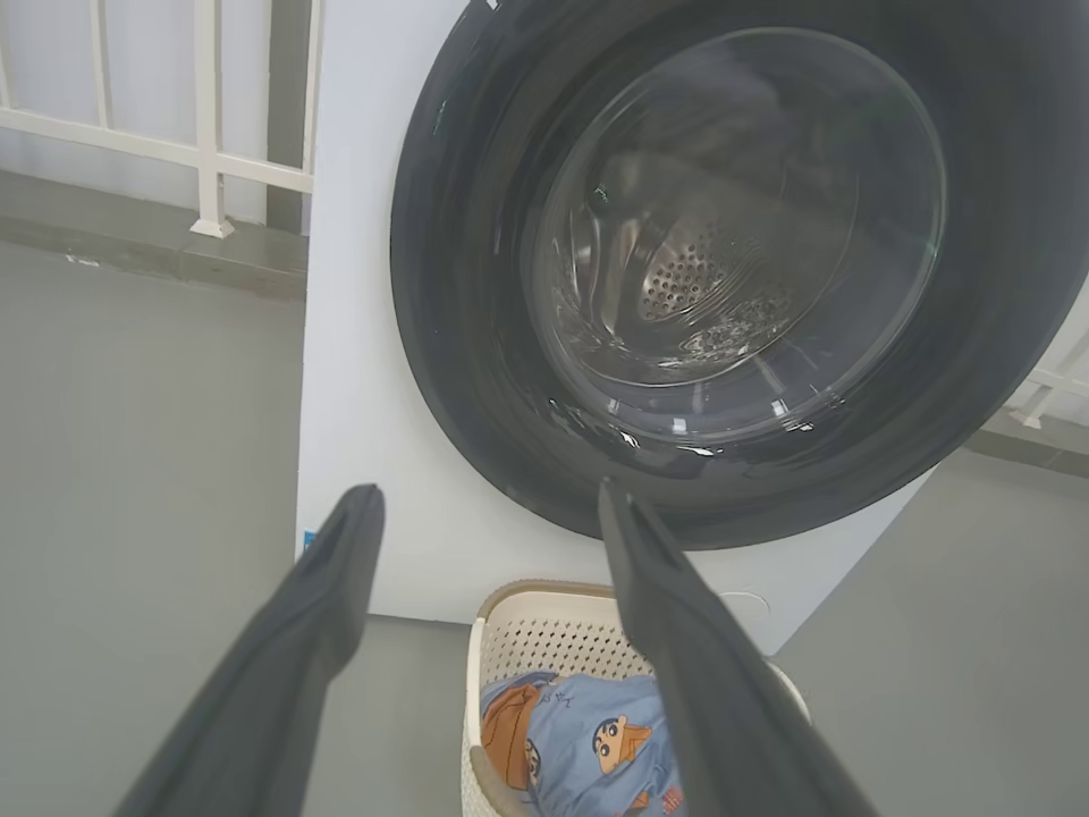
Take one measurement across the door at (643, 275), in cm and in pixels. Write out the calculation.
True size ≈ 45.4 cm
Edge pixels: (390, 275), (1083, 275)
Size in the image = 1083 − 390 = 693 px
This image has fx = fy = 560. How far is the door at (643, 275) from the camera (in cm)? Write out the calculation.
Distance from the camera = focal length × true size ÷ size in the image = 560 × 45.4 ÷ 693 = 36.7 cm
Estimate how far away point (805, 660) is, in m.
0.69
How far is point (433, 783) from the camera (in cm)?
47.1
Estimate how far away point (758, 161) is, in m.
0.39
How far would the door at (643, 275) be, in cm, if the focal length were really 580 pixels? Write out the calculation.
Distance from the camera = focal length × true size ÷ size in the image = 580 × 45.4 ÷ 693 = 38.0 cm
